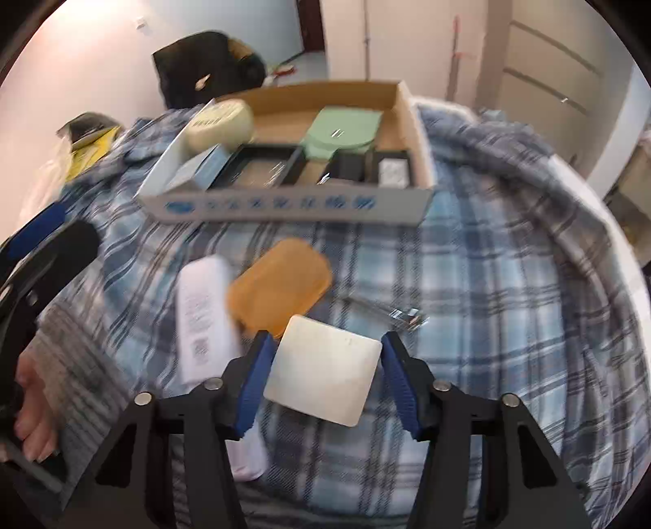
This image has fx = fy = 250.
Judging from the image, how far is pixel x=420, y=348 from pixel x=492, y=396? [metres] 0.058 m.
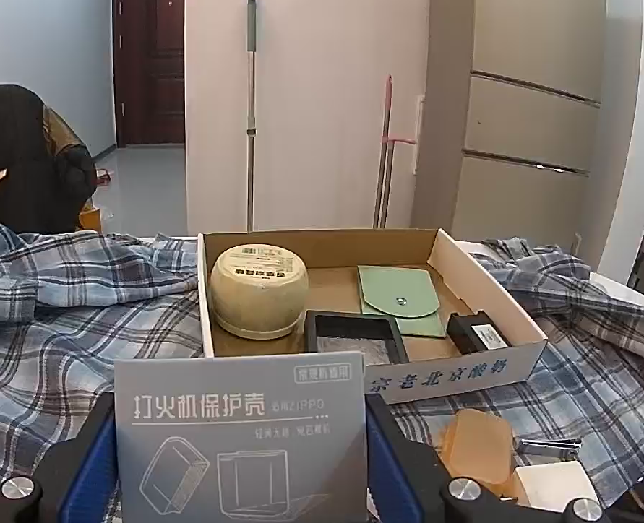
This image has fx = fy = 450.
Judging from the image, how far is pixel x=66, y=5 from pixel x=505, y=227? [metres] 3.401 m.
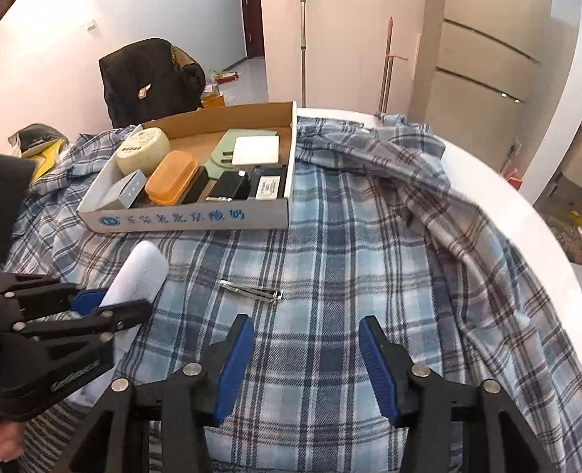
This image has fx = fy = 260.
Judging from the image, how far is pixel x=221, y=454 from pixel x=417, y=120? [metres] 1.498 m.
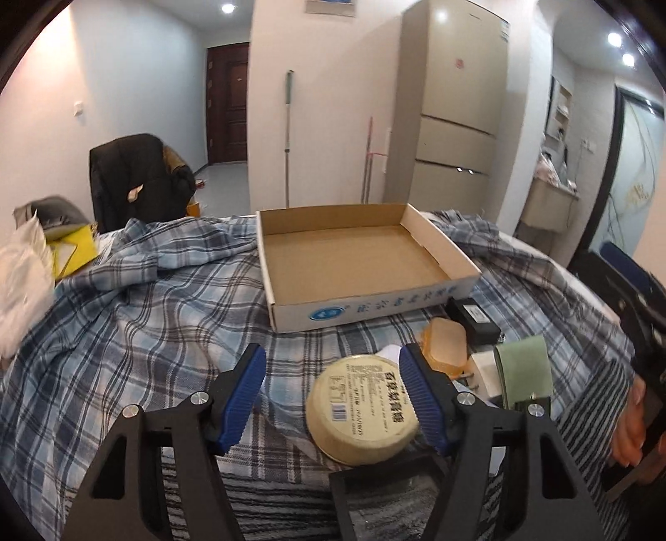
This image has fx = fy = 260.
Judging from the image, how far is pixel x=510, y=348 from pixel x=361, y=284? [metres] 0.179 m.
